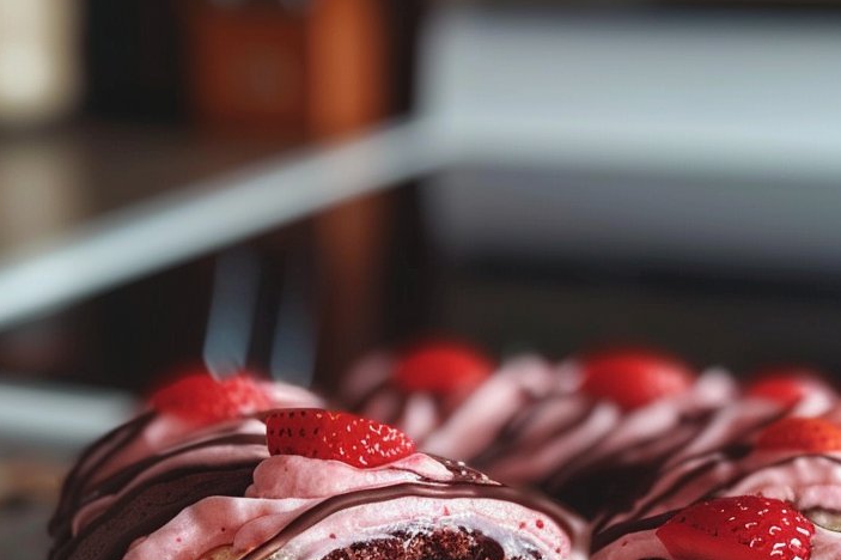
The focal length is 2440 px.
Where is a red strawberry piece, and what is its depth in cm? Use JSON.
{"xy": [739, 535], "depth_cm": 49.1}
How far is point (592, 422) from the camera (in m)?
0.601
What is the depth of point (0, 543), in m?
0.621
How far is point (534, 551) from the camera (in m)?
0.495
